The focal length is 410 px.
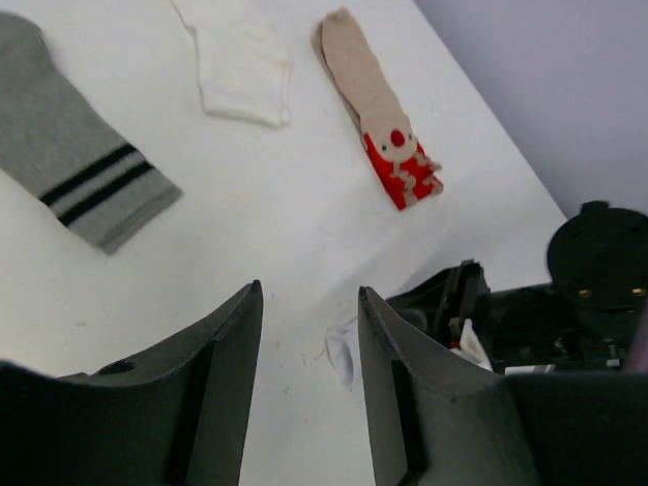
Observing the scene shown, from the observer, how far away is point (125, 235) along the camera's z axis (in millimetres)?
308

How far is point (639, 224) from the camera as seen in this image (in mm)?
200

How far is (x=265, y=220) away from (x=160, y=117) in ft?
0.420

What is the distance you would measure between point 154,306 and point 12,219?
0.112 meters

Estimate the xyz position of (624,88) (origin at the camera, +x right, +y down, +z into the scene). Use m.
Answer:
(0.402, -0.207, 0.535)

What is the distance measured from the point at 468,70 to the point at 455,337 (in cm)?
52.9

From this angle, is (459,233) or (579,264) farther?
(459,233)

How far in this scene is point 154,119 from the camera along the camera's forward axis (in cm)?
35.0

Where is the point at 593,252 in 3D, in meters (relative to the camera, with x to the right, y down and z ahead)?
(0.139, 0.005, 0.206)

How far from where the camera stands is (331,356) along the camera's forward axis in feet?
1.209

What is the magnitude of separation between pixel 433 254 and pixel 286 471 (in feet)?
0.903

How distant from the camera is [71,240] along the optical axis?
0.961 feet

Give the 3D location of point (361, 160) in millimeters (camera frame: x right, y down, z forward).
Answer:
(43, -93, 457)

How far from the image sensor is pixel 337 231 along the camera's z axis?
0.413 meters

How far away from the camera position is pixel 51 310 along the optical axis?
274mm

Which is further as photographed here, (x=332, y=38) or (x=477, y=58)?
(x=477, y=58)

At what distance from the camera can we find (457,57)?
651 millimetres

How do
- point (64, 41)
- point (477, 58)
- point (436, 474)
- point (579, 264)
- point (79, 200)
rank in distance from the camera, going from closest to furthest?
1. point (436, 474)
2. point (579, 264)
3. point (79, 200)
4. point (64, 41)
5. point (477, 58)

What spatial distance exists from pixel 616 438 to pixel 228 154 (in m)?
0.376

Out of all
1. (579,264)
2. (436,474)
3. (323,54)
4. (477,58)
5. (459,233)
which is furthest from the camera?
(477,58)

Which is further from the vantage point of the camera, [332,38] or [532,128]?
[532,128]

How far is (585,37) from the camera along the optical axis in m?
0.533

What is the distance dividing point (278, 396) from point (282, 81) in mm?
312
